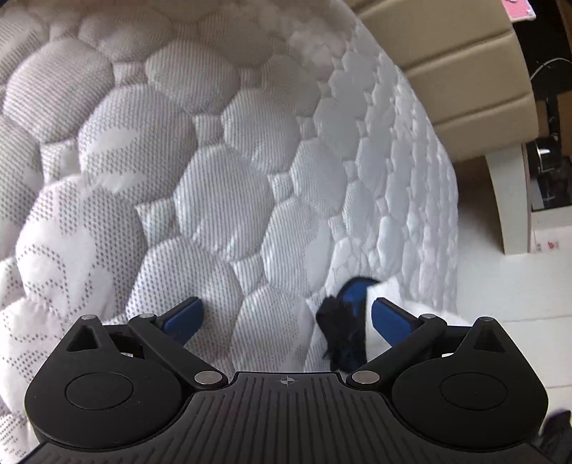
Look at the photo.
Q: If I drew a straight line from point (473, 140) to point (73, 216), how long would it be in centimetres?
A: That's roughly 83.9 cm.
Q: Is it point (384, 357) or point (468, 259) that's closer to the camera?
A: Point (384, 357), by the look of it.
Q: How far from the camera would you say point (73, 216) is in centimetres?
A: About 10.3 cm from the camera.
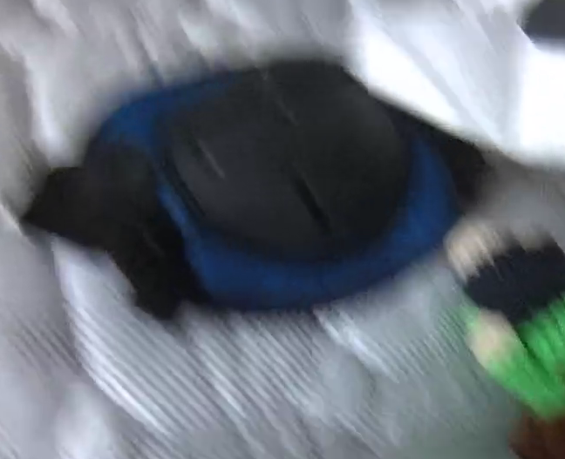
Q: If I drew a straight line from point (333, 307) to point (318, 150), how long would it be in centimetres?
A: That's roughly 4.9 cm.
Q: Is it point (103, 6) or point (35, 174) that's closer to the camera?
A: Point (35, 174), by the look of it.
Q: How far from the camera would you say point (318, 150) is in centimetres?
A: About 20.1 cm from the camera.
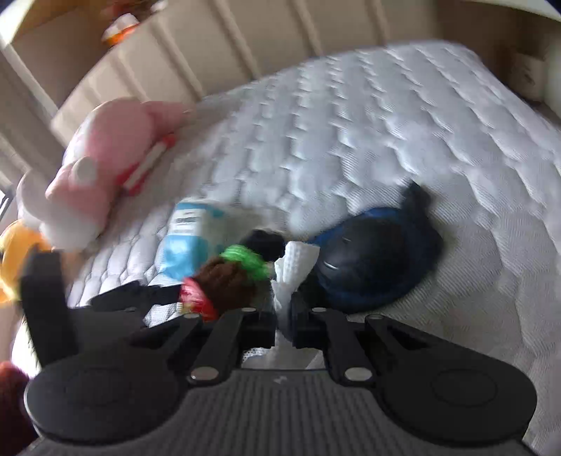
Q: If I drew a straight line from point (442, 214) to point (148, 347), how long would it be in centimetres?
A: That's roughly 25.5 cm.
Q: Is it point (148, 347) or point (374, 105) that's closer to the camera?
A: Point (148, 347), by the look of it.
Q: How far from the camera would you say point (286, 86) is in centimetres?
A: About 50.0 cm from the camera.
